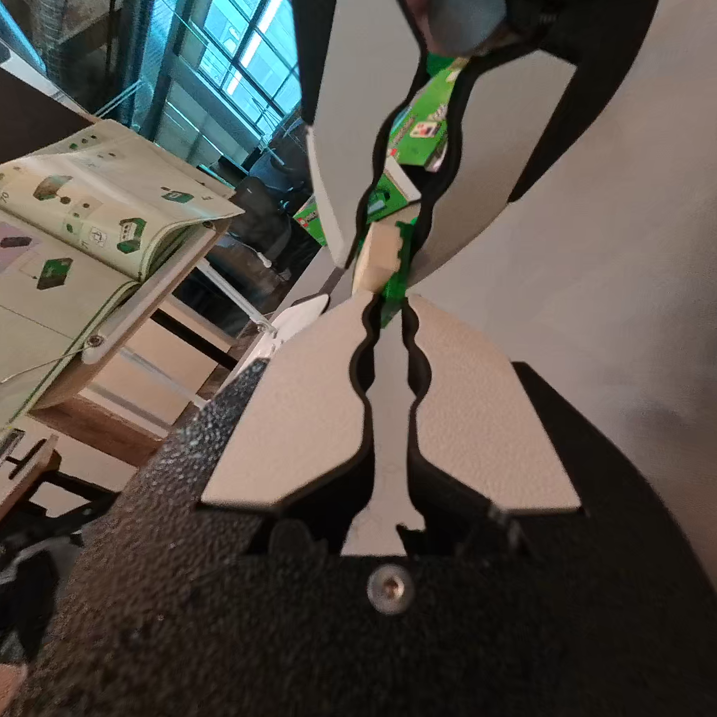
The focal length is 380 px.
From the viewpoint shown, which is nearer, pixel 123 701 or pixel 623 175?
pixel 123 701

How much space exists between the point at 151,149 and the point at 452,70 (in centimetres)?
43.6

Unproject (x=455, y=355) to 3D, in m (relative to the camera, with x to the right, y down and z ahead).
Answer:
(0.025, -0.001, 0.096)

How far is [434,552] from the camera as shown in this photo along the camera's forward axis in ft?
0.589

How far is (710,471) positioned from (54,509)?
13.041ft

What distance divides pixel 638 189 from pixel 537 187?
9.4 centimetres

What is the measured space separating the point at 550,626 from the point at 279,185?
13.547ft

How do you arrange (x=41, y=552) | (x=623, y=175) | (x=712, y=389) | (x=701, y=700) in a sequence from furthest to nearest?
(x=41, y=552) → (x=623, y=175) → (x=712, y=389) → (x=701, y=700)

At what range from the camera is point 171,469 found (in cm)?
7.4

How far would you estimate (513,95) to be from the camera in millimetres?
101

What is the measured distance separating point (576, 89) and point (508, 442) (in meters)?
0.101

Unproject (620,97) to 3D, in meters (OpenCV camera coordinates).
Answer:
(0.218, -0.216, 0.280)

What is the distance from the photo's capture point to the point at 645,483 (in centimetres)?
6.6

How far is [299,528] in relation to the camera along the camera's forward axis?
63 mm

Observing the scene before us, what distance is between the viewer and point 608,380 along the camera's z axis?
0.535ft

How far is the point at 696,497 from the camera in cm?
12.0

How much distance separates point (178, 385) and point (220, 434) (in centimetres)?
43.5

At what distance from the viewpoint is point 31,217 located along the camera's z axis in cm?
39.5

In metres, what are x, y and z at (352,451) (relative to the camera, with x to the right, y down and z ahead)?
(-0.001, 0.017, 0.074)

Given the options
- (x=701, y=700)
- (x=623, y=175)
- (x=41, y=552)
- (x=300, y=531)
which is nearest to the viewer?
(x=701, y=700)

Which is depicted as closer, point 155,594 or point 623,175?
point 155,594

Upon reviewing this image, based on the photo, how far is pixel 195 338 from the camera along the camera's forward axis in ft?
5.137

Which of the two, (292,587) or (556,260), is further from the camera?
(556,260)
